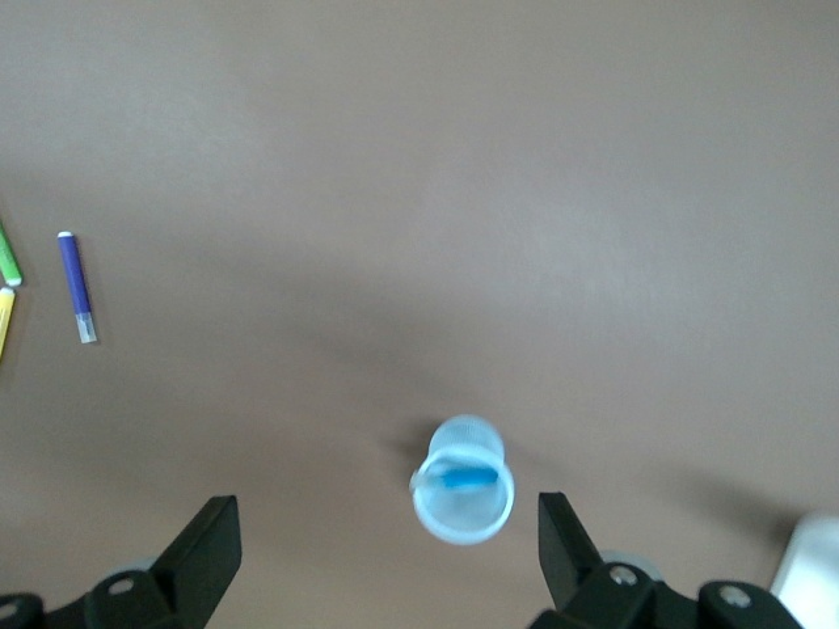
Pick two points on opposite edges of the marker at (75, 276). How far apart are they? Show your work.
Real span ≈ 13.2 cm
Endpoints: (65, 232), (90, 342)
Span in pixels = √((90 − 65)² + (342 − 232)²) = 113 px
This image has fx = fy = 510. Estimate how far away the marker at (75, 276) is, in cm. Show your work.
Depth = focal length × real span ÷ span in pixels = 510 × 13.2 ÷ 113 = 59.6 cm
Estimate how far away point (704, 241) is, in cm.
50.0
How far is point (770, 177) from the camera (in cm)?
48.6
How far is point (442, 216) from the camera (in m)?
0.535
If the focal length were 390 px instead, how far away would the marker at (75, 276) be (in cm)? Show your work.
Depth = focal length × real span ÷ span in pixels = 390 × 13.2 ÷ 113 = 45.6 cm
